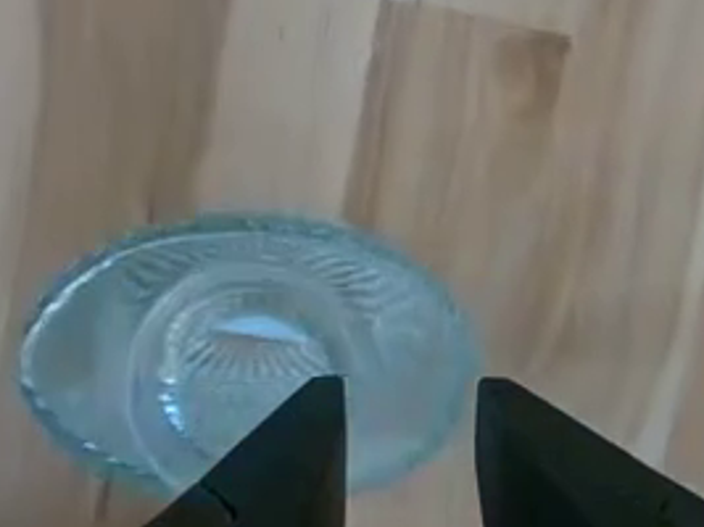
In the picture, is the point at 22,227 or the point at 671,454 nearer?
the point at 22,227

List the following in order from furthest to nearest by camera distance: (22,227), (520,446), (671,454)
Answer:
(671,454) → (22,227) → (520,446)

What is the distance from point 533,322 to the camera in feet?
0.648

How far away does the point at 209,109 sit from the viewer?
0.604 feet

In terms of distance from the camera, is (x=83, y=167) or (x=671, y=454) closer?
(x=83, y=167)

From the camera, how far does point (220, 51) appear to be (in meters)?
0.183

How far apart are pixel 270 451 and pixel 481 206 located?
0.400 feet

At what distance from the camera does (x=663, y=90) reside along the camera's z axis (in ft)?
0.639

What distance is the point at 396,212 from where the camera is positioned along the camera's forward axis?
0.191 m

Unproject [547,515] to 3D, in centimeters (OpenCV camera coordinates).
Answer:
(1.8, 2.4, 8.0)

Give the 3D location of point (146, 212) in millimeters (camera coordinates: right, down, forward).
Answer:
(-45, -11, 184)

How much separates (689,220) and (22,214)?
150mm

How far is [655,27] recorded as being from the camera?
193mm

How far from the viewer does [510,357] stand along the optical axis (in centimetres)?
19.8

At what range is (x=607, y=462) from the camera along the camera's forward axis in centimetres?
8.1

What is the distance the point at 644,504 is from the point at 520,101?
133 millimetres

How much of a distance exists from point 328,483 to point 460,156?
12.3cm
